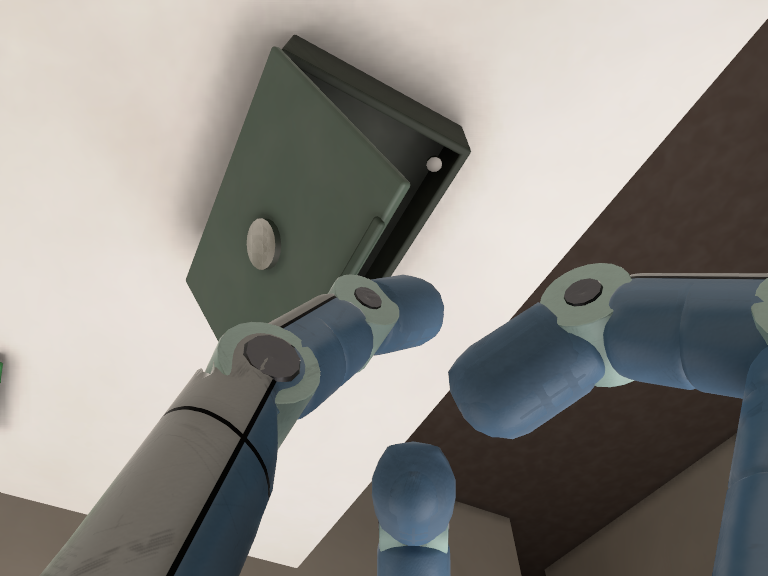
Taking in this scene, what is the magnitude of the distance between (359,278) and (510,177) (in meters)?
0.304

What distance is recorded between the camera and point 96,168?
0.389 meters

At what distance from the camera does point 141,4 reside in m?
0.326

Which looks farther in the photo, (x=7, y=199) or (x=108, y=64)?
(x=7, y=199)

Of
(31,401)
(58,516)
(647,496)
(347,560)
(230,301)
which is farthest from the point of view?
(647,496)

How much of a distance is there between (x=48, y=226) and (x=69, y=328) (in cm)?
10.9

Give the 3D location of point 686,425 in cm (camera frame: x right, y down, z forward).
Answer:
(97.6, 44.4, 166.7)

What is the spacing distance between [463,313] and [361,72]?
225mm

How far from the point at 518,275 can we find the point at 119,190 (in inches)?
12.96

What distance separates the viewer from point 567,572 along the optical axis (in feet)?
6.832

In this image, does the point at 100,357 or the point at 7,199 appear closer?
the point at 7,199

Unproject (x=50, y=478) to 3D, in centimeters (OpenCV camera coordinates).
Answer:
(-39.5, 22.5, 61.1)

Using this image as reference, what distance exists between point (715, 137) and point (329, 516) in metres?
1.107

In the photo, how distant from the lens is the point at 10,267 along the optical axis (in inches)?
17.32

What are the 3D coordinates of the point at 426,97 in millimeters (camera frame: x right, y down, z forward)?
(29, -132, 358)

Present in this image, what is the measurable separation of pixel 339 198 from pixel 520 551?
7.378 ft

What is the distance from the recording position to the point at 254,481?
0.221 ft

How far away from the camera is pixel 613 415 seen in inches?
64.58

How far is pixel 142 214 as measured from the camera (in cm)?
41.1

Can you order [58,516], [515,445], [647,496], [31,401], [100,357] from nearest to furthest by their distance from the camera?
[100,357] < [31,401] < [58,516] < [515,445] < [647,496]

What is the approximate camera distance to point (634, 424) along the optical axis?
1665 mm

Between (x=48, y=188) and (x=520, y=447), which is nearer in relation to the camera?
(x=48, y=188)

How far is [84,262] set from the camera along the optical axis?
43.7 cm
